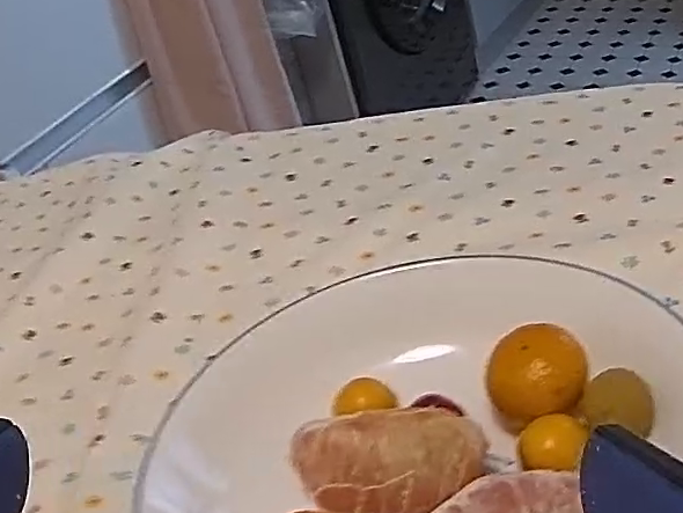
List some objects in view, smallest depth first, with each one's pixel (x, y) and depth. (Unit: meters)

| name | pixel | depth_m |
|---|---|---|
| small yellow fruit | [549, 441] | 0.282 |
| small yellow fruit | [622, 397] | 0.283 |
| orange fruit | [535, 371] | 0.301 |
| small yellow fruit | [362, 394] | 0.325 |

